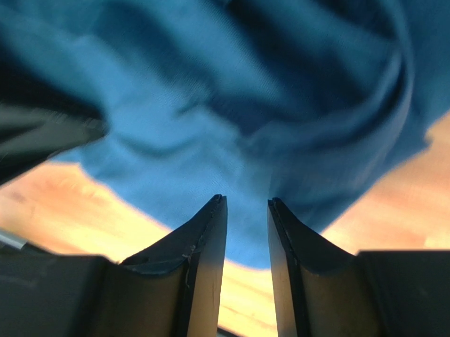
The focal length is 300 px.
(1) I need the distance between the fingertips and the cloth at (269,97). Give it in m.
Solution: 0.052
